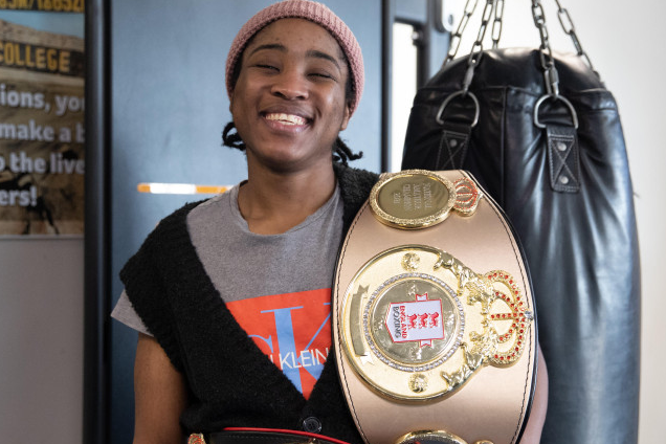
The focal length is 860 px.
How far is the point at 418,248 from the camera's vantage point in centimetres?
101

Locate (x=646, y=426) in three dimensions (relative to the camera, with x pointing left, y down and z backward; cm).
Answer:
(-122, 80, -332)

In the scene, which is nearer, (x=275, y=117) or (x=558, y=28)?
(x=275, y=117)

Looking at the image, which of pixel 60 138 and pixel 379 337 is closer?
pixel 379 337

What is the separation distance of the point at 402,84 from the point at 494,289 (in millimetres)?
1540

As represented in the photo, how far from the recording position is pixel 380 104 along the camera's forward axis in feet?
5.99

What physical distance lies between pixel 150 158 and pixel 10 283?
16.5 inches

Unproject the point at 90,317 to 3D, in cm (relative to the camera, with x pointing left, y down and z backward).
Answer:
(40, 16, -142)

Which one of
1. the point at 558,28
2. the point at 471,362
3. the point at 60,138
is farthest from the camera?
the point at 558,28

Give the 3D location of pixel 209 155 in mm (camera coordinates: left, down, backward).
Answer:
(227, -123, -1600)

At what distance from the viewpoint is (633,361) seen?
1263 millimetres

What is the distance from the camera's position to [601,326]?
122 centimetres

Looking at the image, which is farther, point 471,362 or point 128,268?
point 128,268

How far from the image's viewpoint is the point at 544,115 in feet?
4.08

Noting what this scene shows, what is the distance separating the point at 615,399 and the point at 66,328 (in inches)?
42.8

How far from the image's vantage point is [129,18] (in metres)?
1.47

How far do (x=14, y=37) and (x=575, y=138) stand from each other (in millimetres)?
1068

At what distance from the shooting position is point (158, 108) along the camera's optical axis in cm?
152

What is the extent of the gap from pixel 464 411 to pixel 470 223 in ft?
0.73

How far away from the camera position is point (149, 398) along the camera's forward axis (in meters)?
1.10

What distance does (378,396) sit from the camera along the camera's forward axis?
96 centimetres

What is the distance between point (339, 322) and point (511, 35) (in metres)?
2.01

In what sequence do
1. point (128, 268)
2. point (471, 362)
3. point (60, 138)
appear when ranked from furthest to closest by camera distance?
point (60, 138)
point (128, 268)
point (471, 362)
